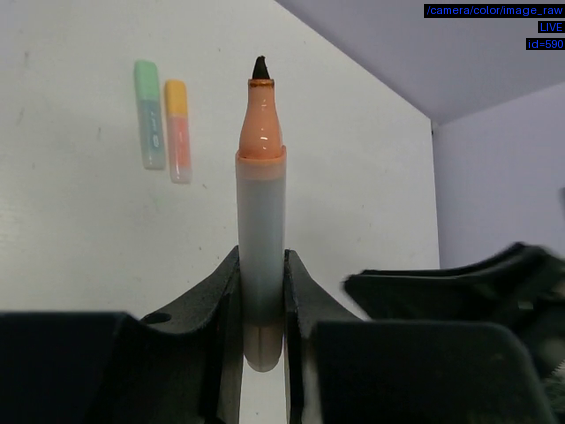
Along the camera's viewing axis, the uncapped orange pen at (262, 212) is 9.9 cm out.
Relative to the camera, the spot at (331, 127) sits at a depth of 60.0 cm.
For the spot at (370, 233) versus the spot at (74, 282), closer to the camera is the spot at (74, 282).
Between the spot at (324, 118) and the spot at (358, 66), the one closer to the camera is the spot at (324, 118).
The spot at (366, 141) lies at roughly 66.4 cm from the camera.
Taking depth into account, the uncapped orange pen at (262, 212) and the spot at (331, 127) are 53.1 cm apart.
